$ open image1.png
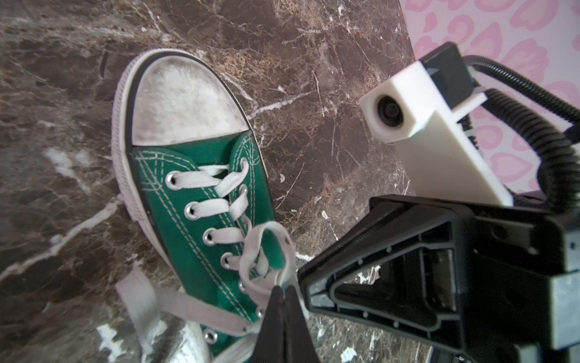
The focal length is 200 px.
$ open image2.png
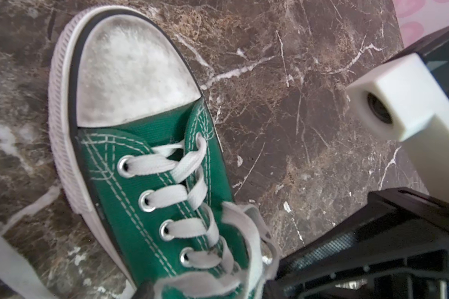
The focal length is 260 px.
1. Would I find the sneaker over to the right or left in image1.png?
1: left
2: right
1
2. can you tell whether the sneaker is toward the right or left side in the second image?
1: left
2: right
1
